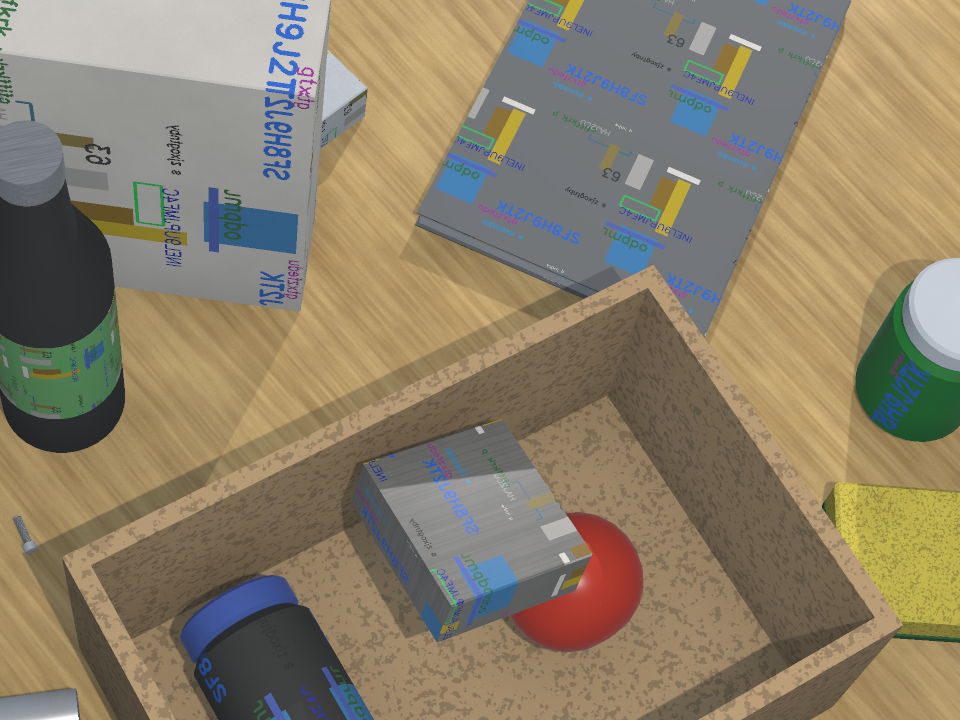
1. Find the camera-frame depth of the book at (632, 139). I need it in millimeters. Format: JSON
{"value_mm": 1141}
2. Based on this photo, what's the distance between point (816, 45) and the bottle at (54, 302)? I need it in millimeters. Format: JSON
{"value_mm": 481}
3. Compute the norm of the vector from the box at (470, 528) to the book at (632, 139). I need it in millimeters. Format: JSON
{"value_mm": 294}
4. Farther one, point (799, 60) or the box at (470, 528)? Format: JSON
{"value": "point (799, 60)"}
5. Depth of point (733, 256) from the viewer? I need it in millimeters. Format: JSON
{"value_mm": 1116}
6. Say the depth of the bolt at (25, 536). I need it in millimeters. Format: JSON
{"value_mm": 1016}
